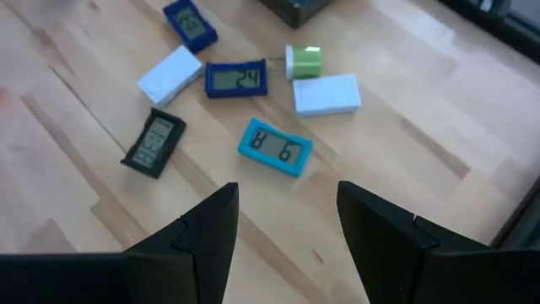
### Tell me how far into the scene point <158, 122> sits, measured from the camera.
0.273 meters

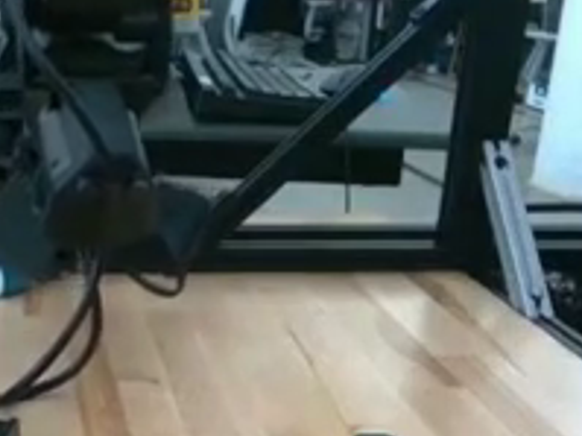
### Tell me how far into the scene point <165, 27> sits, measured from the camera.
0.515 meters

